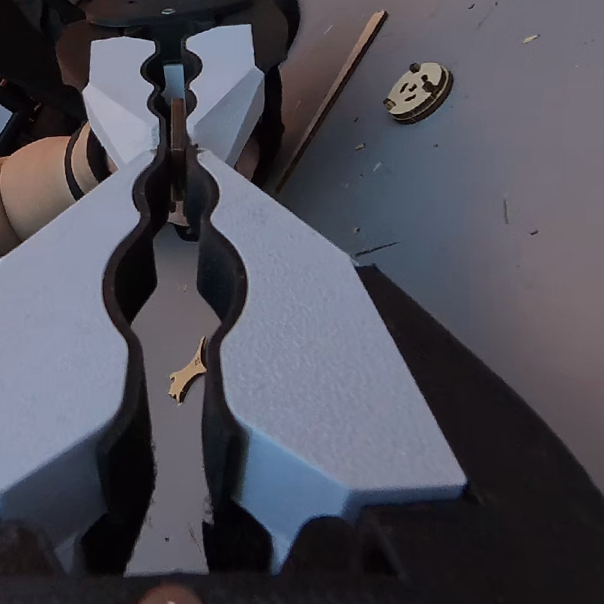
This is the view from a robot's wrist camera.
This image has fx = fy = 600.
Figure out the depth difference between the spot at pixel (266,22) and the closer spot at pixel (229,372)
Give it in centimetres.
Answer: about 14.0 centimetres
closer to camera: the spot at pixel (244,16) or the wooden strip located at (331,97)?
Answer: the spot at pixel (244,16)
Which is farther out, the spot at pixel (393,381) or the spot at pixel (398,96)?
Answer: the spot at pixel (398,96)
